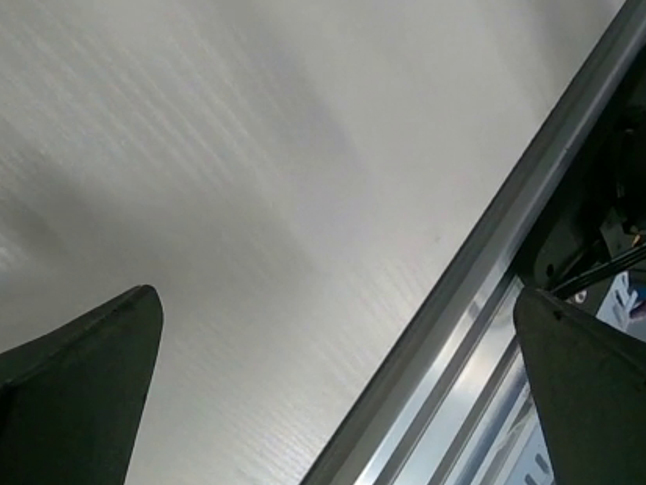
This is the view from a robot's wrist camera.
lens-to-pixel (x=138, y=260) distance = 17.3 centimetres
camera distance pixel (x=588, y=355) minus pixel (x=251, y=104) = -8.2 centimetres
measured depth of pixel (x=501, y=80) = 26.4 centimetres
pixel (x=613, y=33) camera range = 32.2 centimetres
